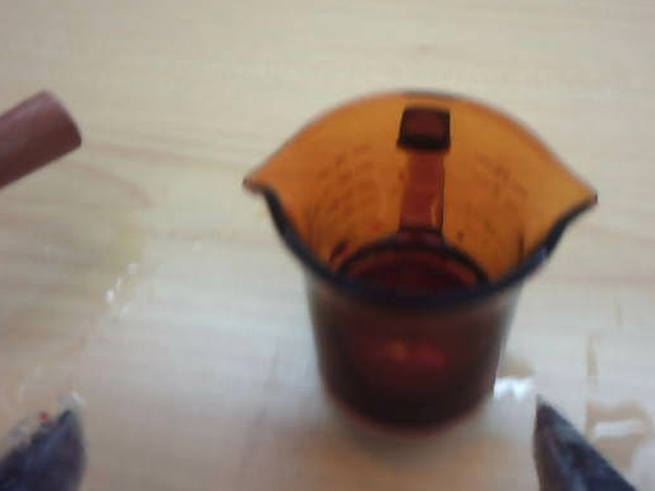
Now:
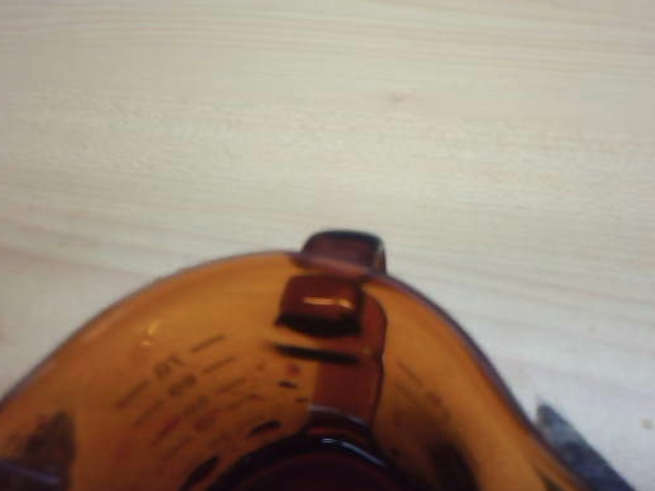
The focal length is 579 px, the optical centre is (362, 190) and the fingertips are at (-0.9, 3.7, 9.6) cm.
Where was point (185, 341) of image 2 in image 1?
[351, 143]
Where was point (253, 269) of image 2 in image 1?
[386, 102]
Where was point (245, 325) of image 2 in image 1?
[381, 139]
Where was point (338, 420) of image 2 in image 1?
[419, 227]
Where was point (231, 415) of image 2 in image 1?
[362, 209]
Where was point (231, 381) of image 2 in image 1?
[367, 182]
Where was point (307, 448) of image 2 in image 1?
[398, 247]
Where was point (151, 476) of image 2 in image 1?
[323, 236]
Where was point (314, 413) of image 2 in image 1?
[404, 220]
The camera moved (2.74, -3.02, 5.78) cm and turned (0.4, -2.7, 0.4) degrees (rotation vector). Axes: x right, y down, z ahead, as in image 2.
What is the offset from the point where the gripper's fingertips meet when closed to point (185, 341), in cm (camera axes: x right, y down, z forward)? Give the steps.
In image 1: (351, 143)
Lens distortion: small
Without the rotation = (351, 143) rotated by (-0.4, 2.7, -0.4) degrees = (378, 147)
Parallax in y = 147 - 341 = -194 px
Pixels from centre = 147 - 190 = -43 px
Depth = (focal length × move down - pixels from centre × move ahead) / parallax = (579 × (-3.02) - (-43) × 5.78) / (-194) = (-1748.58 - (-248.54)) / (-194) = -1500.04 / (-194) = 7.7 cm
Right of the camera = (x - centre x) × depth / focal length = (185 - 362) × 7.7 / 579 = -2.4 cm
Down from the camera = (y - centre y) × depth / focal length = (341 - 190) × 7.7 / 579 = 2.0 cm
From the fingertips = (right, down, depth) - fingertips = (-2.4, 2.0, 7.7) - (-0.9, 3.7, 9.6) = (-1.5, -1.7, -1.9) cm
Between the fingers? no
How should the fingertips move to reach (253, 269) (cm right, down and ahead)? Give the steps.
In image 1: (386, 102)
Lens distortion: small
Without the rotation = (386, 102) rotated by (-0.4, 2.7, -0.4) degrees = (413, 106)
Parallax in y = 106 - 269 = -163 px
Pixels from centre = 106 - 190 = -84 px
Depth = (focal length × move down - pixels from centre × move ahead) / parallax = (579 × (-3.02) - (-84) × 5.78) / (-163) = (-1748.58 - (-485.52)) / (-163) = -1263.06 / (-163) = 7.7 cm
Right of the camera = (x - centre x) × depth / focal length = (253 - 362) × 7.7 / 579 = -1.4 cm
Down from the camera = (y - centre y) × depth / focal length = (269 - 190) × 7.7 / 579 = 1.1 cm
From the fingertips = (right, down, depth) - fingertips = (-1.4, 1.1, 7.7) - (-0.9, 3.7, 9.6) = (-0.5, -2.6, -1.9) cm
Between the fingers? no
